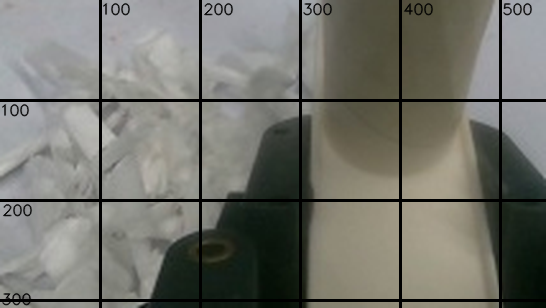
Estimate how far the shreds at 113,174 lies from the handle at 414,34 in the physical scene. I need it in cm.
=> 12.4 centimetres
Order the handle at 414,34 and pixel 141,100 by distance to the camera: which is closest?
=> the handle at 414,34
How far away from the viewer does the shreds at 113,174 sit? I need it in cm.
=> 17.5 centimetres
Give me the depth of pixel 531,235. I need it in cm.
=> 7.6 centimetres
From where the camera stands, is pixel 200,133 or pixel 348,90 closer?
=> pixel 348,90
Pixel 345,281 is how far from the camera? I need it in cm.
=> 8.1 centimetres
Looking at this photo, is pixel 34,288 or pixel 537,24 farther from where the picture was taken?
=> pixel 537,24
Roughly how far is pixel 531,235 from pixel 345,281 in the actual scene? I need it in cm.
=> 2.8 centimetres
